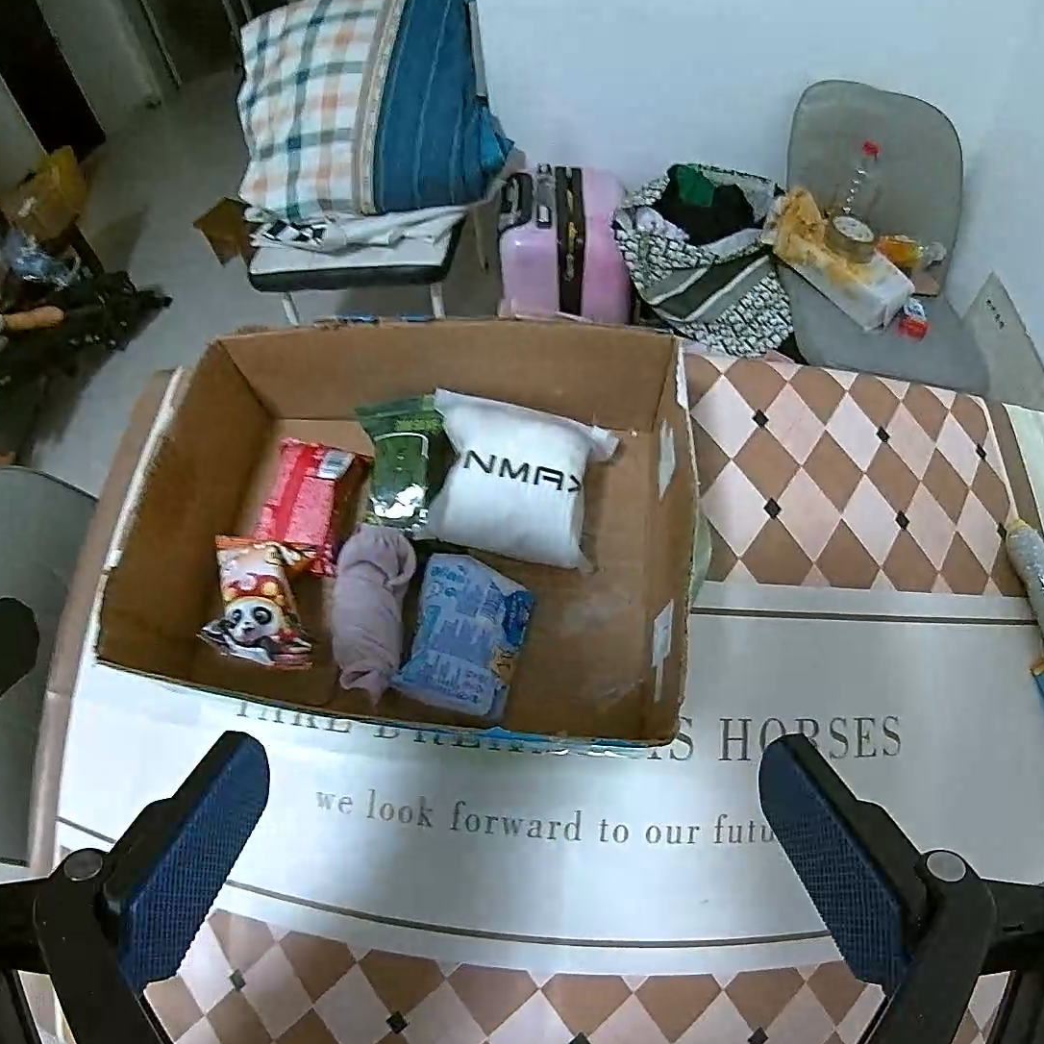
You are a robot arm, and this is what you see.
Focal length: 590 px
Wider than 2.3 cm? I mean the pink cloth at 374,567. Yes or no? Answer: yes
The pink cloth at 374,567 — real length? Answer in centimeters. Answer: about 9.7 cm
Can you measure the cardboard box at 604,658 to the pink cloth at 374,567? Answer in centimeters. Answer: about 15.2 cm
